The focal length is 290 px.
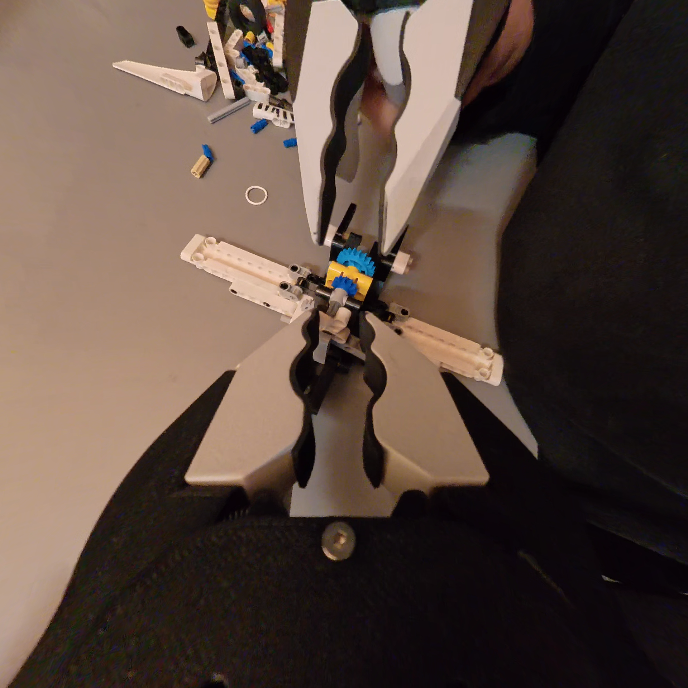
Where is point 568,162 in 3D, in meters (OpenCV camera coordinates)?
(0.136, -0.109, 0.174)

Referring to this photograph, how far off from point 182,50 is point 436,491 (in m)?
0.39

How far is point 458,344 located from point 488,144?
19.5 cm

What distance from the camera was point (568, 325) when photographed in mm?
159

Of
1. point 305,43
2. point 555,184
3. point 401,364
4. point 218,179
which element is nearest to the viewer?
point 401,364

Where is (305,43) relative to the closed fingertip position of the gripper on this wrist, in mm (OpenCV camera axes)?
(-17, -122, -22)

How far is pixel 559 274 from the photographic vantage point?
0.17 m

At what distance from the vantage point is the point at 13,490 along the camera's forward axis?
167 millimetres

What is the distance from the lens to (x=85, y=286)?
0.656 ft

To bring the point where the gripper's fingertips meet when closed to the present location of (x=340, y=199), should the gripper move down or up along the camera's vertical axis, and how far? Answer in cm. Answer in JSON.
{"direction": "up", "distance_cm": 10.2}

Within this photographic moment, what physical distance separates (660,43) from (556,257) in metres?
0.10

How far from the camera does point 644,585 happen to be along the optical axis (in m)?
0.21

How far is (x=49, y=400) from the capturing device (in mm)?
181

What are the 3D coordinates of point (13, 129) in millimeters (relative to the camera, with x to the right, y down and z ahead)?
(-258, -167, 225)

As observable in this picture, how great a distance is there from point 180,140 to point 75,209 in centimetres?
9.6

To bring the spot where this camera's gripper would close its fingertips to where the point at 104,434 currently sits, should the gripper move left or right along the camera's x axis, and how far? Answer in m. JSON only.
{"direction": "left", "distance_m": 0.148}

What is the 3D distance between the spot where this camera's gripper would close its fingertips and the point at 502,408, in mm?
133

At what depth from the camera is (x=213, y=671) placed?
3.7 cm

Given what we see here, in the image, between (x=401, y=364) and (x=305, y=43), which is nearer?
(x=401, y=364)

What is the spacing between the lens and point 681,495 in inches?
5.34

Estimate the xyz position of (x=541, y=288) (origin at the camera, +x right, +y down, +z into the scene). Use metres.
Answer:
(0.121, -0.034, 0.176)

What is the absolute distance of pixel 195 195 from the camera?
22.4 cm

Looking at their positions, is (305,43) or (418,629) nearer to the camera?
(418,629)

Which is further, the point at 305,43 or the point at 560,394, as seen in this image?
the point at 560,394

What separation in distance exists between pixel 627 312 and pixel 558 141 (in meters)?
0.13

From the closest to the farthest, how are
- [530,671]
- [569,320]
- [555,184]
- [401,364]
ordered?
[530,671], [401,364], [569,320], [555,184]

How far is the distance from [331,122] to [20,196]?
9.70 inches
